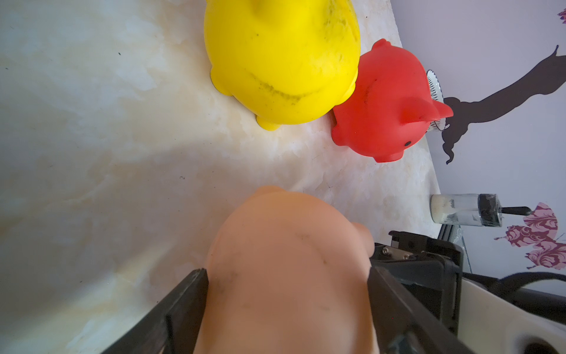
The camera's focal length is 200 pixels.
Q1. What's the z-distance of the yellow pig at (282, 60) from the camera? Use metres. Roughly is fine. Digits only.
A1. 0.11

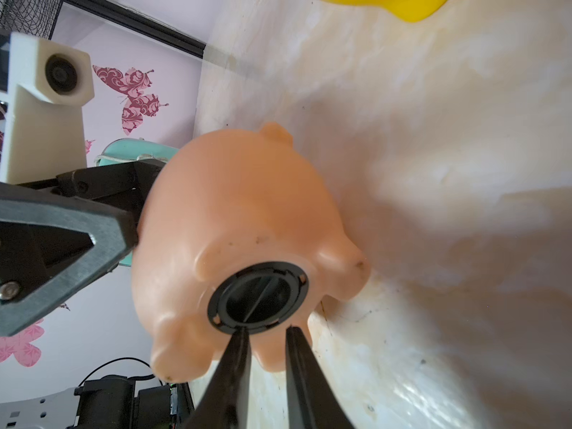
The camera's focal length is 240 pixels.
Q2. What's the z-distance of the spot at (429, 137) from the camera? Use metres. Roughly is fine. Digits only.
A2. 0.11

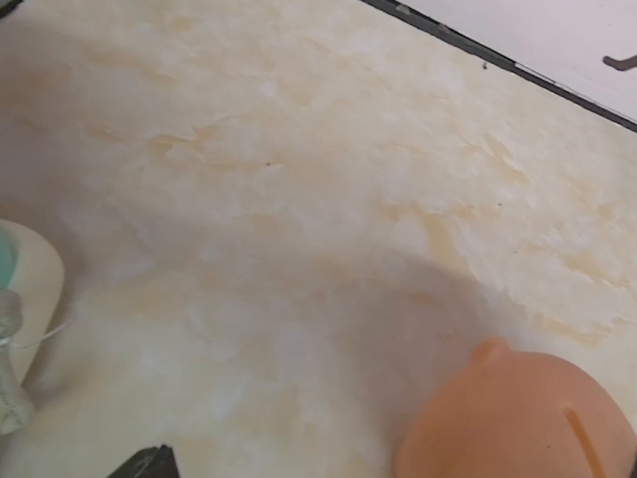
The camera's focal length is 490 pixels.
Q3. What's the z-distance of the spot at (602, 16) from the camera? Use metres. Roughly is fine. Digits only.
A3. 0.39

